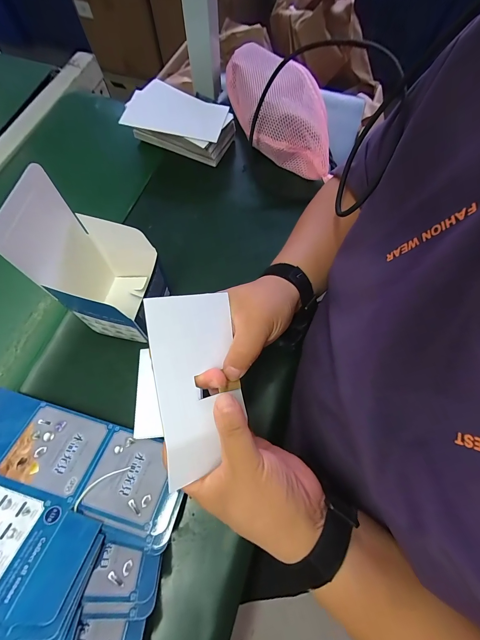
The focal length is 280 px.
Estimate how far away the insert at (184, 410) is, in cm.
23.4
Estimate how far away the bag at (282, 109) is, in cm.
46.1
